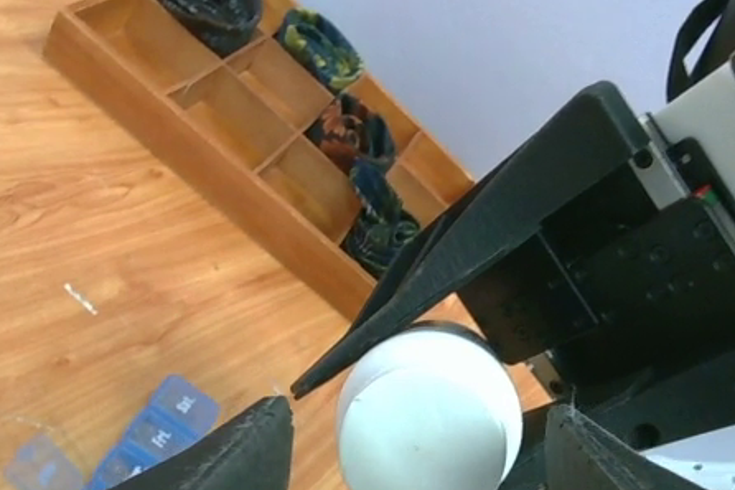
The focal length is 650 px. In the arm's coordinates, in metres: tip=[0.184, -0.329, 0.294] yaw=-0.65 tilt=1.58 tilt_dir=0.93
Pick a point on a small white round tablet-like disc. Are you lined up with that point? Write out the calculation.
Small white round tablet-like disc: pixel (429, 413)
Where the gripper would land if lowered vertically: (415, 415)
Error right in the image ~ 0.001 m
Error up in the image ~ -0.002 m
Image right, in the arm's axes = (cos(yaw), sin(yaw)) = (cos(-0.65), sin(-0.65)) = (0.796, -0.605)
Image up, in the arm's axes = (-sin(yaw), cos(yaw)) = (0.605, 0.796)
Move = error right * image right + error up * image up = 0.001 * (0.796, -0.605) + (-0.002) * (0.605, 0.796) = (0.000, -0.002) m
Goal = tip + move = (0.184, -0.329) + (0.000, -0.002) = (0.184, -0.331) m
Distance to move = sqrt(0.000**2 + (-0.002)**2) = 0.002 m
Lined up (within 0.02 m)? 0.002 < 0.02, so yes
